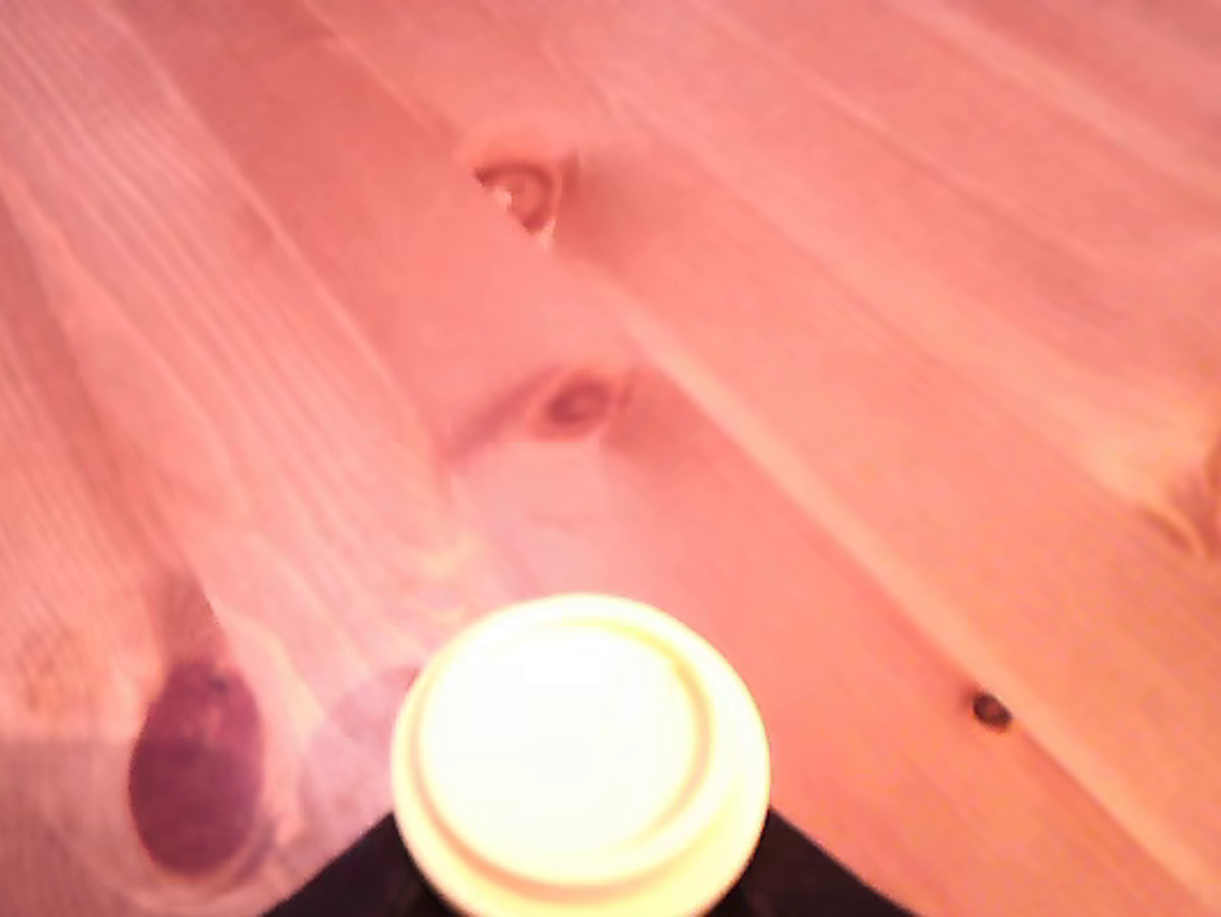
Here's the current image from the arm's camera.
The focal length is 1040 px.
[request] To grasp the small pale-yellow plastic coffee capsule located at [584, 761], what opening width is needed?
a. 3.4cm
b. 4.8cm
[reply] a. 3.4cm
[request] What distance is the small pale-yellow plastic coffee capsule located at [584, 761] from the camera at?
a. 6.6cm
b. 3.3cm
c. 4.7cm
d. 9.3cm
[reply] d. 9.3cm
